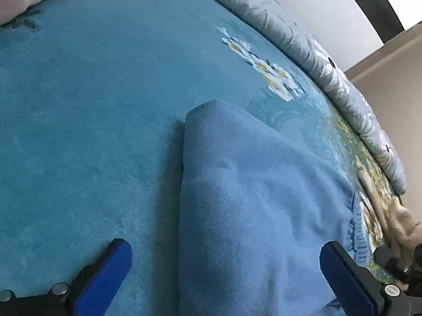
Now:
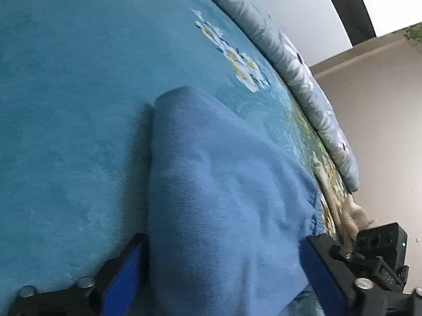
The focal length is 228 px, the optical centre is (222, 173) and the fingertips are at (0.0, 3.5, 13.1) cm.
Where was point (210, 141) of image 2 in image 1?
[238, 150]
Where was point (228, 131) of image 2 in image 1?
[256, 140]
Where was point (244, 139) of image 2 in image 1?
[274, 147]
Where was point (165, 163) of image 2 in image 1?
[194, 172]
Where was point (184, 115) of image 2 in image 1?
[211, 127]
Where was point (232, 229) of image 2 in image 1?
[257, 230]
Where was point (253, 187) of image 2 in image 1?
[284, 192]
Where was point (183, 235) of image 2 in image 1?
[207, 236]
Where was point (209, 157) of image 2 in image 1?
[236, 165]
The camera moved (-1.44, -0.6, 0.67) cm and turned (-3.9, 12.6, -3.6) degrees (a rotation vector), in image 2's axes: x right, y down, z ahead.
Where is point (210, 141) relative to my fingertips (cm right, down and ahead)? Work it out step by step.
In image 1: (238, 150)
Lens distortion: small
With the camera's turn undone = (238, 150) rotated by (3.9, -12.6, 3.6) degrees = (189, 133)
Parallax in x = 189 - 210 = -21 px
Pixels from centre = 189 - 222 = -33 px
Depth = (focal length * move right - pixels from centre * move ahead) / parallax = (228 * (-1.44) - (-33) * 0.67) / (-21) = (-328.32 - (-22.11)) / (-21) = -306.21 / (-21) = 14.6 cm
Right of the camera = (x - centre x) * depth / focal length = (210 - 222) * 14.6 / 228 = -0.8 cm
Down from the camera = (y - centre y) * depth / focal length = (141 - 173) * 14.6 / 228 = -2.0 cm
From the fingertips = (right, down, depth) - fingertips = (-0.8, -2.0, 14.6) - (0.0, 3.5, 13.1) = (-0.8, -5.5, 1.5) cm
If I closed now, would that point be between the fingertips? no
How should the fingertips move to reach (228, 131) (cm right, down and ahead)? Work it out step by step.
In image 1: (256, 140)
Lens distortion: small
With the camera's turn undone = (256, 140) rotated by (3.9, -12.6, 3.6) degrees = (208, 125)
Parallax in x = 208 - 228 = -20 px
Pixels from centre = 208 - 222 = -14 px
Depth = (focal length * move right - pixels from centre * move ahead) / parallax = (228 * (-1.44) - (-14) * 0.67) / (-20) = (-328.32 - (-9.38)) / (-20) = -318.94 / (-20) = 15.9 cm
Right of the camera = (x - centre x) * depth / focal length = (228 - 222) * 15.9 / 228 = 0.4 cm
Down from the camera = (y - centre y) * depth / focal length = (131 - 173) * 15.9 / 228 = -2.9 cm
From the fingertips = (right, down, depth) - fingertips = (0.4, -2.9, 15.9) - (0.0, 3.5, 13.1) = (0.4, -6.4, 2.8) cm
If I closed now, would that point be between the fingertips? no
